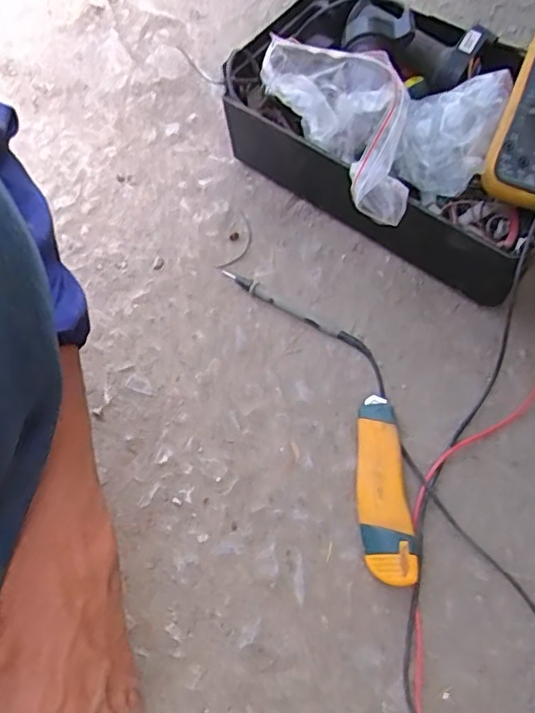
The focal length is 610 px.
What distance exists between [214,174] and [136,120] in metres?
0.13

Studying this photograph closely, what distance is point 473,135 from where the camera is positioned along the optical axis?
56.2 cm

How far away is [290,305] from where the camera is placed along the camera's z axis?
0.58 metres

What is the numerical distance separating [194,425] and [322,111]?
30.2 centimetres

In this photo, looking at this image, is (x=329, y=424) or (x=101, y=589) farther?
(x=329, y=424)

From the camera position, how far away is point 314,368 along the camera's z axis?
1.819ft

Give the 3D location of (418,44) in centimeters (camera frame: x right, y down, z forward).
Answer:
(15.3, -31.5, 62.5)

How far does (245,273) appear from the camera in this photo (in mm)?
599

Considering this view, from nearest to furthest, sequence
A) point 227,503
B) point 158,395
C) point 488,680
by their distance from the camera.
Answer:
point 488,680 < point 227,503 < point 158,395

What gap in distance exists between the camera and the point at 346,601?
1.505 feet

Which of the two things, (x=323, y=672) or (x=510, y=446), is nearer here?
(x=323, y=672)

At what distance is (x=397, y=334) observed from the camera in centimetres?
56.0

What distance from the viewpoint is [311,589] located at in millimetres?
465

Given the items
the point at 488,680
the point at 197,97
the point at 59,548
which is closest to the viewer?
the point at 59,548

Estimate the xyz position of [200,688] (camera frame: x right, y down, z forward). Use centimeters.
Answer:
(-4.9, 24.1, 43.8)

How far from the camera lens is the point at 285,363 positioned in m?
0.56

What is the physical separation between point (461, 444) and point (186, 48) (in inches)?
22.50

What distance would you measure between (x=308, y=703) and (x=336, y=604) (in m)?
0.07

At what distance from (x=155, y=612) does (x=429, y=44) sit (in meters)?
0.59

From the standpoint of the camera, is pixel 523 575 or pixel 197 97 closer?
pixel 523 575

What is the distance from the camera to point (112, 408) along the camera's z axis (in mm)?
546

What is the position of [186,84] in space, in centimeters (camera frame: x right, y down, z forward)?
(-9.4, -31.7, 72.6)

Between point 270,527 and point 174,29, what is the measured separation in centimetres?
62.1
